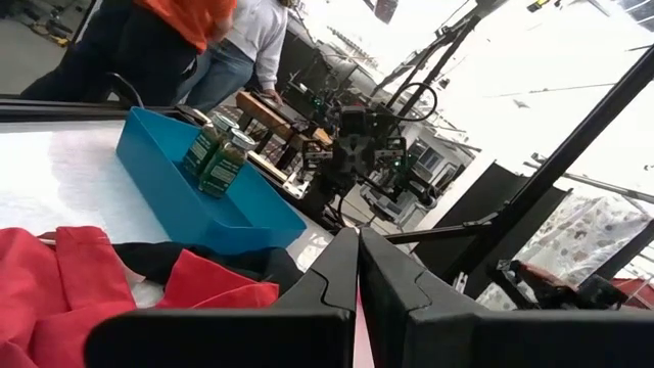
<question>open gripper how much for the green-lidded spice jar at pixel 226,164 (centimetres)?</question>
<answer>4.4 cm</answer>
